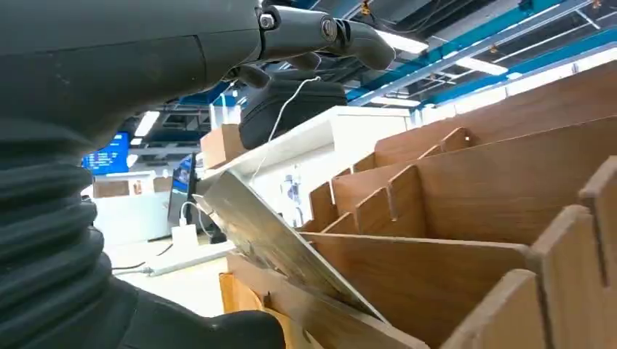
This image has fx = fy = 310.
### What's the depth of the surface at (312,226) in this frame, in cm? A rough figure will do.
26 centimeters

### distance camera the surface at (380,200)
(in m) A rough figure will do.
0.18 meters

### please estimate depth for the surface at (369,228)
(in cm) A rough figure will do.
17 centimeters

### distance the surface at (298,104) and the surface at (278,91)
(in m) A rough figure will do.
0.05 meters

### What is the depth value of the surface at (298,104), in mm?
692 millimeters

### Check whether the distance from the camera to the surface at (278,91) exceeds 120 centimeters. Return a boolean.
false

